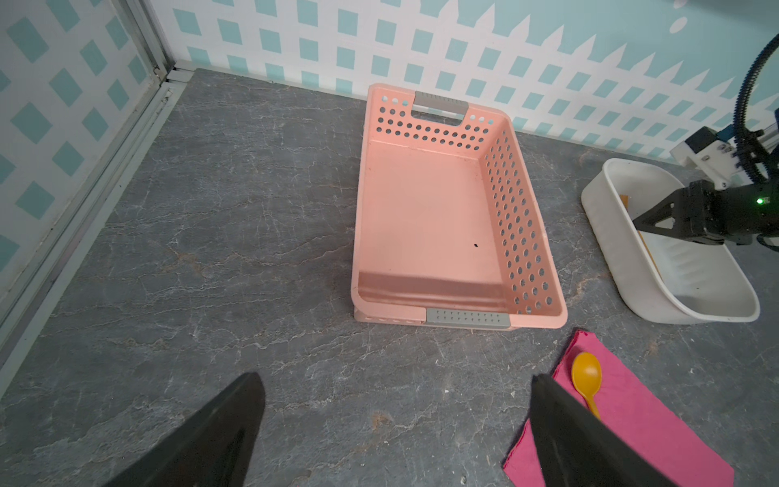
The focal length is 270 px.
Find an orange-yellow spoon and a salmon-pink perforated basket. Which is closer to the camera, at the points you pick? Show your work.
Orange-yellow spoon: at (585, 369), depth ≈ 31.2 cm
Salmon-pink perforated basket: at (452, 257), depth ≈ 36.2 cm
Compare the depths: 31.2 < 36.2
Answer: orange-yellow spoon
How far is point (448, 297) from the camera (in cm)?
33.3
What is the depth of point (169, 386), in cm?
23.9
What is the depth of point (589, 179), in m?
0.513
